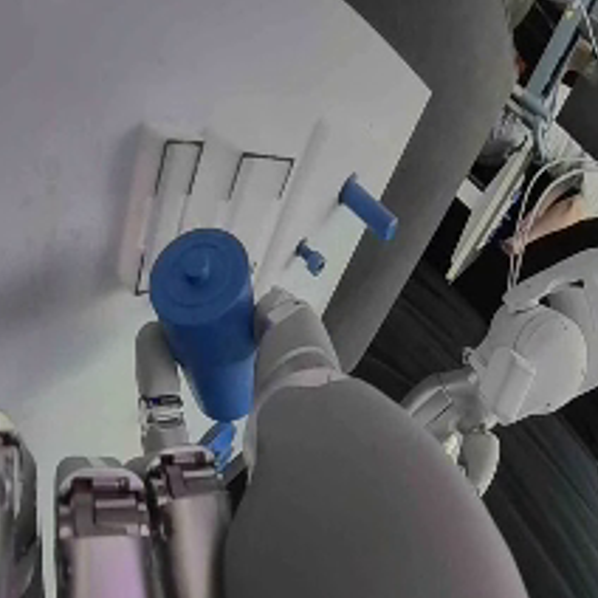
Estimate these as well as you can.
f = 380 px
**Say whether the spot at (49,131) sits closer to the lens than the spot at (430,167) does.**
yes

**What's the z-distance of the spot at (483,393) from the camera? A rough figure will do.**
approximately 34 centimeters

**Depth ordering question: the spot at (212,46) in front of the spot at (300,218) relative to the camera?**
yes

